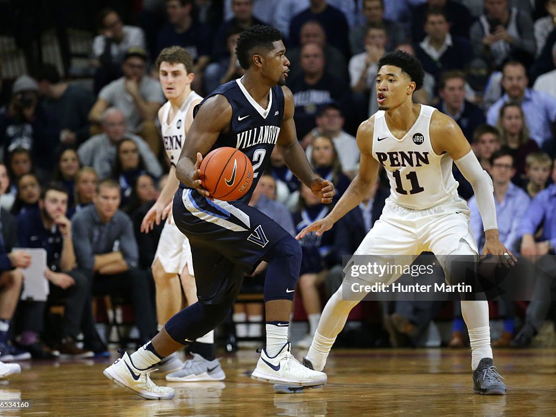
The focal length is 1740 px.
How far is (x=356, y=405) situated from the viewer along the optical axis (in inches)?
337

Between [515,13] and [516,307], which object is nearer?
[516,307]

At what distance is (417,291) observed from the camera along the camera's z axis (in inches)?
699

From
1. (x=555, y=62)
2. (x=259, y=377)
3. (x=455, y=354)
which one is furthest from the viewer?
(x=555, y=62)

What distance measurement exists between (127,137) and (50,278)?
4033 millimetres

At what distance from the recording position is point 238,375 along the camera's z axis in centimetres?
1262

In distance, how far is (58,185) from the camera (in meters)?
18.0

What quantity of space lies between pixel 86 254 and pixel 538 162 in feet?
15.7

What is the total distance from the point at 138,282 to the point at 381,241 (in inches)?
298

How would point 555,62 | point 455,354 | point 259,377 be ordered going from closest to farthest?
point 259,377
point 455,354
point 555,62

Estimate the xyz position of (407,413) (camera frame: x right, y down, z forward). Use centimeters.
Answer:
(59, 93, 787)

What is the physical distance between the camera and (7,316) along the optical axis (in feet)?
53.4

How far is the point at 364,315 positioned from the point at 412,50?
4.34m

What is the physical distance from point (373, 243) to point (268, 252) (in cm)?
135

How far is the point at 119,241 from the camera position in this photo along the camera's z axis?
18177 millimetres

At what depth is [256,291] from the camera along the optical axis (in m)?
18.1

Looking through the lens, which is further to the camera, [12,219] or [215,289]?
[12,219]

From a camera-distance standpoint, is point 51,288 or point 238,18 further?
point 238,18

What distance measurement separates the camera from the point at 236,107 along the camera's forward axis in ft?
30.5

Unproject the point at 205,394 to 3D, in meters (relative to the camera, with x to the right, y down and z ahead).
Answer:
(-0.42, 1.06, 9.95)

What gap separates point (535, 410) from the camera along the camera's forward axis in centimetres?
787

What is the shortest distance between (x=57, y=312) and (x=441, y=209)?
28.9 feet

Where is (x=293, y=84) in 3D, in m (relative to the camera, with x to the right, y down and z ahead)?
(0.19, -1.55, 21.81)
